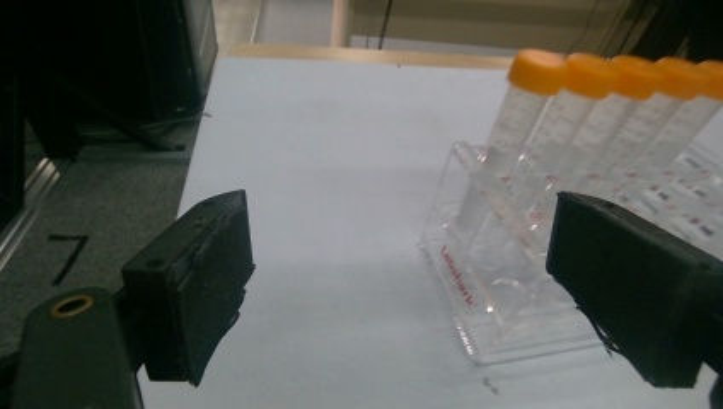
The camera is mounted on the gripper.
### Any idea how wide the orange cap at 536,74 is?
2.0 cm

